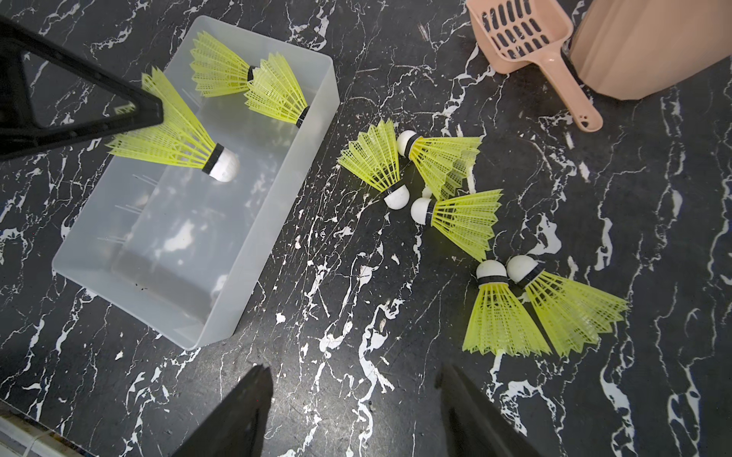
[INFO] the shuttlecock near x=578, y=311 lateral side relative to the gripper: right
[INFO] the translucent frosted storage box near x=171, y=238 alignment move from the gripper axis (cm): left by 21.6 / down by 5.2
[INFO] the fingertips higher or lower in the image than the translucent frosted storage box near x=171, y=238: lower
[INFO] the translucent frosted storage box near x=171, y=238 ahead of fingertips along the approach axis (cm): 19.9
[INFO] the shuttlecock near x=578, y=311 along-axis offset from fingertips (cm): 9.6
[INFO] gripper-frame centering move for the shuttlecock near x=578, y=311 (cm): right by 17.8 / down by 5.8
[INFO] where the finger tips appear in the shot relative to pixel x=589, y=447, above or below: above
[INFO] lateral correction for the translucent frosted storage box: left
